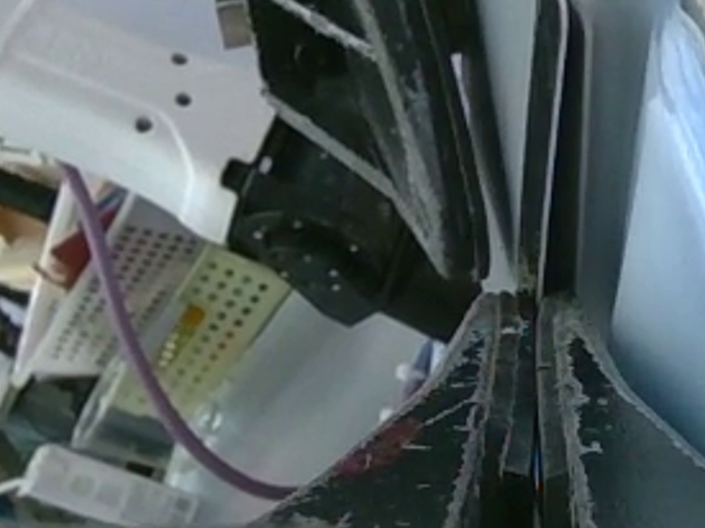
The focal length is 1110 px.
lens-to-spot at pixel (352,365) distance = 74.3 centimeters
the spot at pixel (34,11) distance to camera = 48.1 centimeters
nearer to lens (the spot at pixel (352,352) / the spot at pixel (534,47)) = the spot at pixel (534,47)
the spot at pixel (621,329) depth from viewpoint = 12.7 centimeters
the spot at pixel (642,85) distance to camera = 11.5 centimeters
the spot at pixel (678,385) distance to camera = 11.4 centimeters
